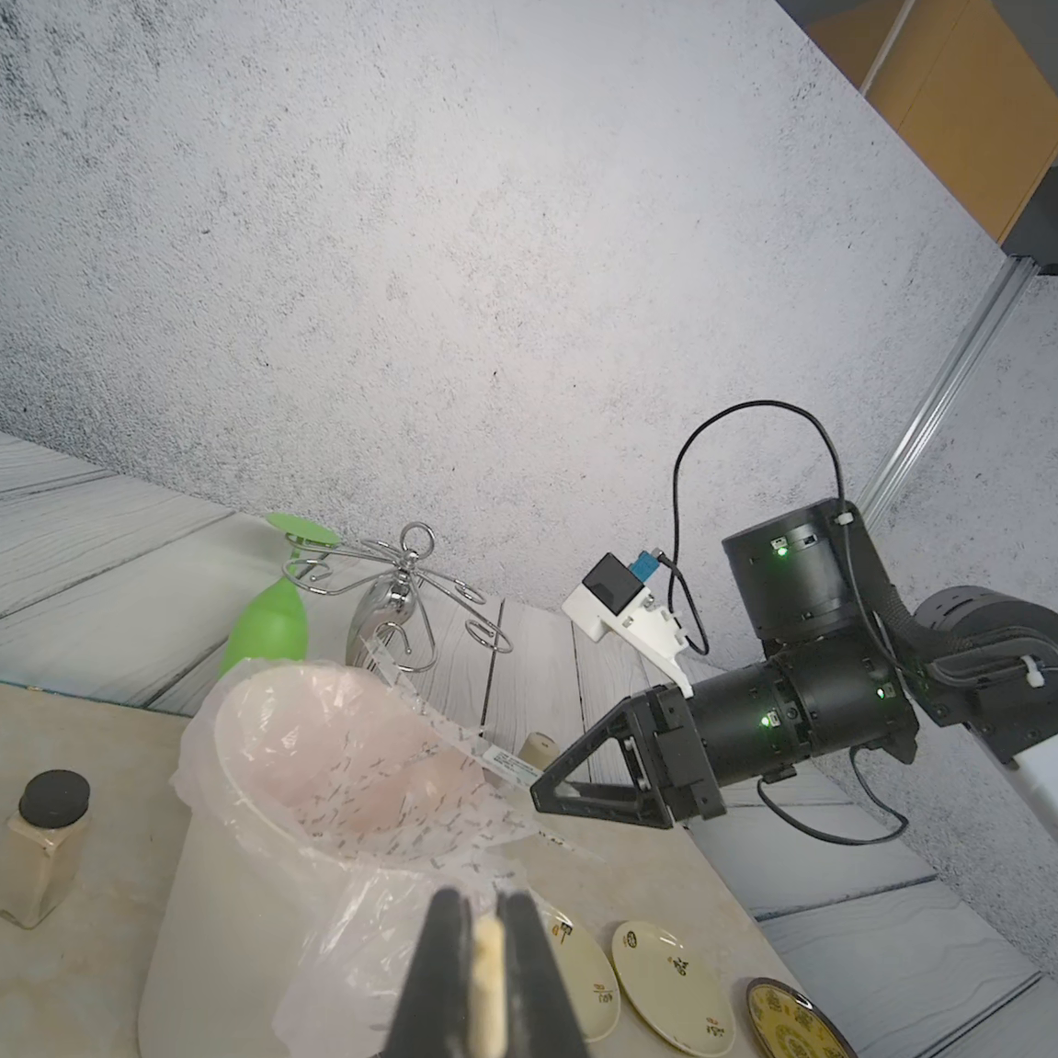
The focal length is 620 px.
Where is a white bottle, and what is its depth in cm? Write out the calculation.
Position in the image: (48, 826)
Edge pixels: (9, 919), (75, 773)
Span in pixels = √((75 - 9)² + (919 - 773)²) = 160 px
True span ≈ 11.3 cm
Distance = focal length × true span / span in pixels = 620 × 11.3 / 160 = 43.8 cm
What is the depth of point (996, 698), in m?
0.285
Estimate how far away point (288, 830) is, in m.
0.327
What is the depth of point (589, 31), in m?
0.588
